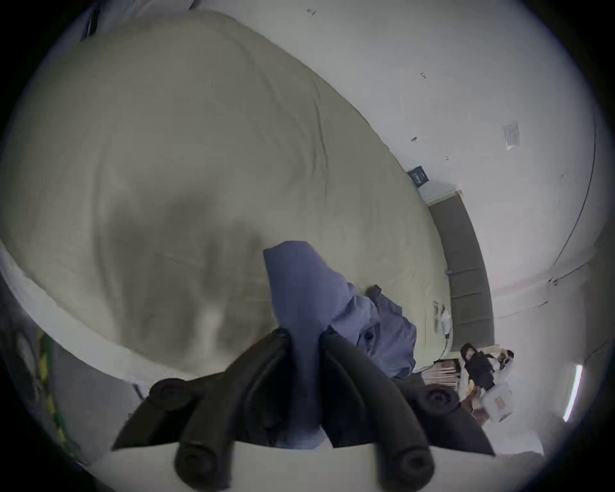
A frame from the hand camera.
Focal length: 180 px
**How far is point x=389, y=244 from point x=179, y=311?
(A) 31.4 in
(B) 18.1 in**
(B) 18.1 in

**Which one is closer to the lens, point x=389, y=244 or point x=261, y=210, in this image?
(A) point x=261, y=210
(B) point x=389, y=244**
(A) point x=261, y=210

**What depth would a depth sensor at the camera report for point x=179, y=311?
(A) 8.2 in
(B) 5.0 in
(C) 13.5 in**
(B) 5.0 in

**What distance separates point x=261, y=210 from point x=175, y=183?
(A) 4.3 in
(B) 1.3 in
(C) 1.9 in
(D) 2.8 in**
(A) 4.3 in

**how about point x=175, y=183, is it farther than 3.2 in from the camera
(A) Yes
(B) No**
(A) Yes

